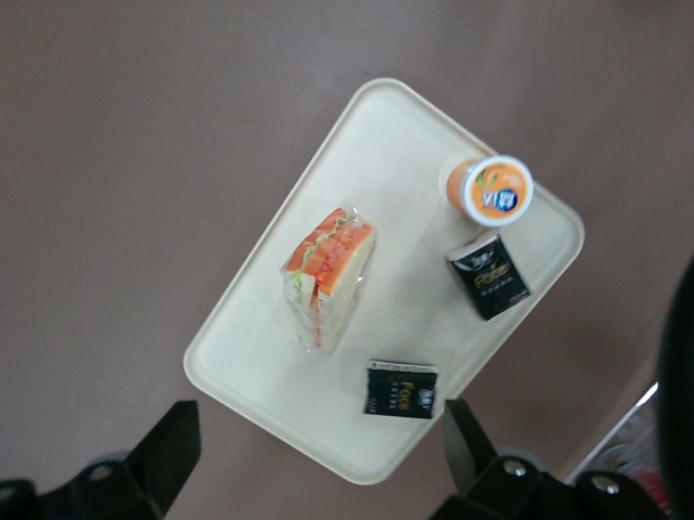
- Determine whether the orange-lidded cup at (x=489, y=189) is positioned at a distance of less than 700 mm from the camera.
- Yes.
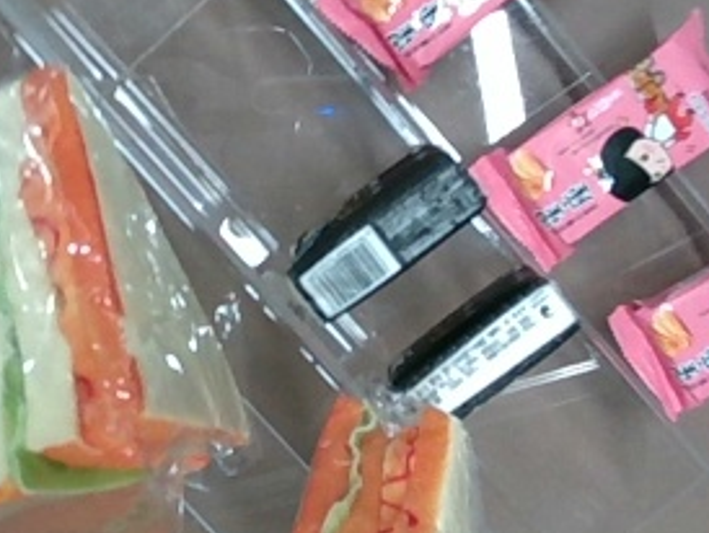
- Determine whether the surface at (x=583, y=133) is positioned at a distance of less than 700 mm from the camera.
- Yes.
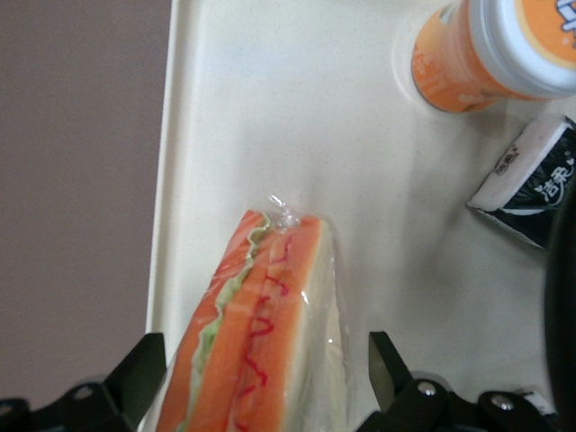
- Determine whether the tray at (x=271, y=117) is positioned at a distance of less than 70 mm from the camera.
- No.
